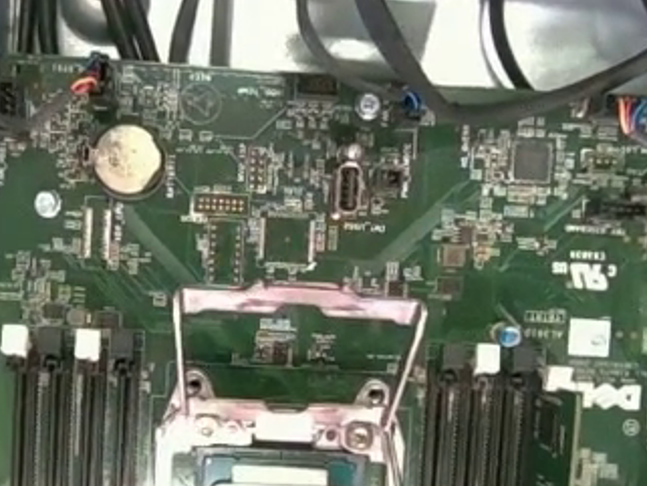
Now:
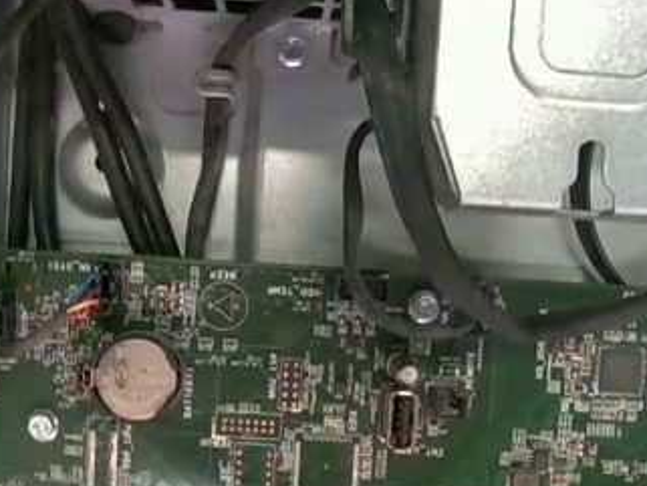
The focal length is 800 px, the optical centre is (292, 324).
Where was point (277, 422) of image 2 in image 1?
[245, 201]
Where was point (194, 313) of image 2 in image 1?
[176, 109]
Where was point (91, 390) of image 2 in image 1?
[89, 167]
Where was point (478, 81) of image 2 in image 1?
out of view
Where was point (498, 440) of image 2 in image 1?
[431, 219]
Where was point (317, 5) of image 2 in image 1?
out of view
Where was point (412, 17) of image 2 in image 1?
out of view
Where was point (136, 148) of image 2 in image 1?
out of view
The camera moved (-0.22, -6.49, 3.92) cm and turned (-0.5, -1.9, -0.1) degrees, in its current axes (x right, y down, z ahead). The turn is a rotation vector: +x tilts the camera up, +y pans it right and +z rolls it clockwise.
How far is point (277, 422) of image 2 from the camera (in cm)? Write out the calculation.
Same point in image 1: (245, 201)
Lens distortion: small
Without the rotation = (245, 201) rotated by (0.5, 1.9, 0.1) degrees = (272, 194)
Shift in y = 194 − 422 = -228 px
Pixels from centre = 194 − 324 = -130 px
Depth = (focal length × move down − pixels from centre × move ahead) ÷ shift = (800 × (-6.49) − (-130) × 3.92) ÷ (-228) = (-5192 − (-509.6)) ÷ (-228) = -4682.4 ÷ (-228) = 20.5 cm
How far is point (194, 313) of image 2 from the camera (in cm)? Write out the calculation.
Same point in image 1: (176, 109)
Lens distortion: small
Without the rotation = (176, 109) rotated by (0.5, 1.9, 0.1) degrees = (203, 102)
Shift in y = 102 − 313 = -211 px
Pixels from centre = 102 − 324 = -222 px
Depth = (focal length × move down − pixels from centre × move ahead) ÷ shift = (800 × (-6.49) − (-222) × 3.92) ÷ (-211) = (-5192 − (-870.24)) ÷ (-211) = -4321.76 ÷ (-211) = 20.5 cm
